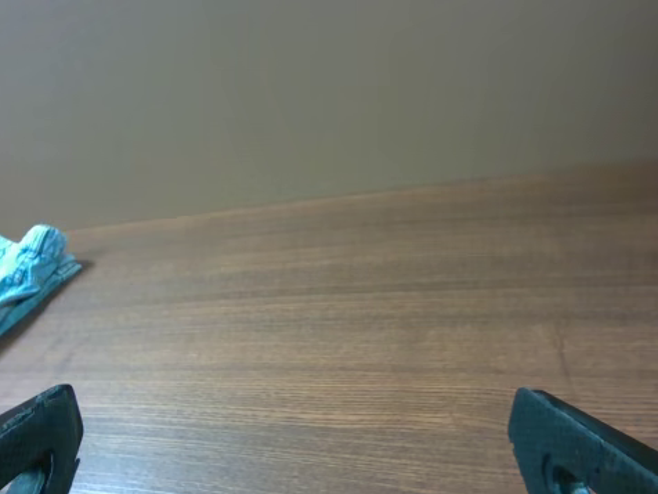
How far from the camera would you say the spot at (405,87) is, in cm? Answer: around 54.3 centimetres
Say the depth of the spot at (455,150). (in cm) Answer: around 57.4 centimetres
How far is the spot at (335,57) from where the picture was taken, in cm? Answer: around 53.6 centimetres
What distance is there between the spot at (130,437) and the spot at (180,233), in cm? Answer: around 35.2 centimetres
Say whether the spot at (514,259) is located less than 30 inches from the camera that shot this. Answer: yep
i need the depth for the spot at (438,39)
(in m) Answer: around 0.510 metres
